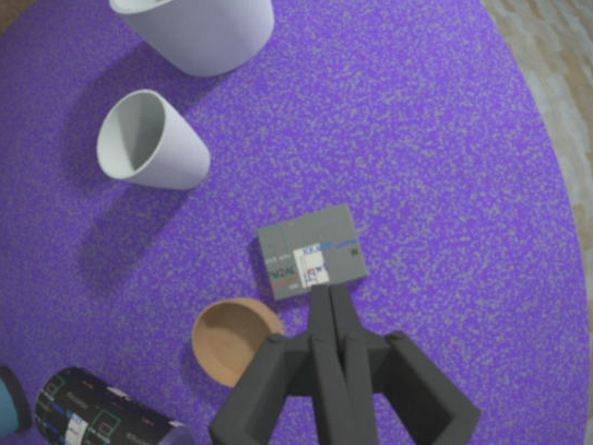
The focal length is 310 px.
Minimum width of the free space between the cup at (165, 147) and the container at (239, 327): 75 mm
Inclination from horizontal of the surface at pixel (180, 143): 85 degrees
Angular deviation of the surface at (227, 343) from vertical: 90 degrees
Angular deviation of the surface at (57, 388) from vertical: 32 degrees
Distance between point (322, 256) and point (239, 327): 69 mm
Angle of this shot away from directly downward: 12 degrees
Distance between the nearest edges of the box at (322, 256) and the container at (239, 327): 8 mm
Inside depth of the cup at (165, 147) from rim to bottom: 62 mm
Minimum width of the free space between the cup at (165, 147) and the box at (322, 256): 54 mm
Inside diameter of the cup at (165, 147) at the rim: 48 mm
